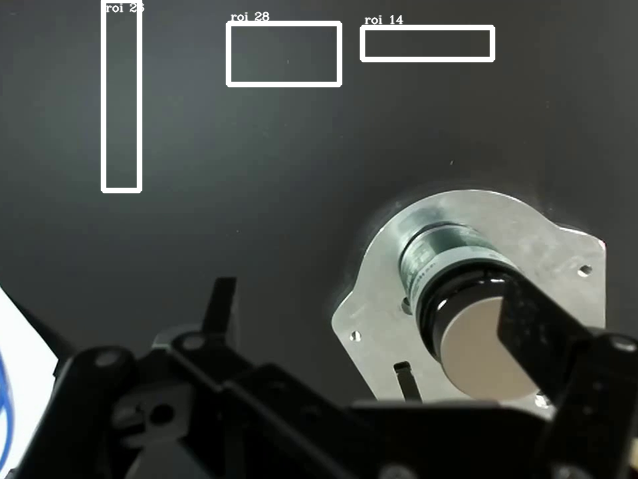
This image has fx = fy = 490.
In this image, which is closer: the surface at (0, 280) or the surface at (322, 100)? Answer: The surface at (322, 100) is in front.
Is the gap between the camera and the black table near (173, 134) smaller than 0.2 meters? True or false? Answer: false
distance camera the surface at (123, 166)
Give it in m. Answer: Around 0.350 meters.
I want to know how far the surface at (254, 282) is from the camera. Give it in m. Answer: 0.372 meters or so.
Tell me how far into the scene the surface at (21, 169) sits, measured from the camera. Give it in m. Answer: Somewhere near 0.355 meters.
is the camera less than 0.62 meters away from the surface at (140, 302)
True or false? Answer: true
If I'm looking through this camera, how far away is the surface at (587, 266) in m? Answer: About 0.344 meters from the camera.
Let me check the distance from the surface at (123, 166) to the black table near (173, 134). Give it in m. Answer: I'd say 0.046 meters.
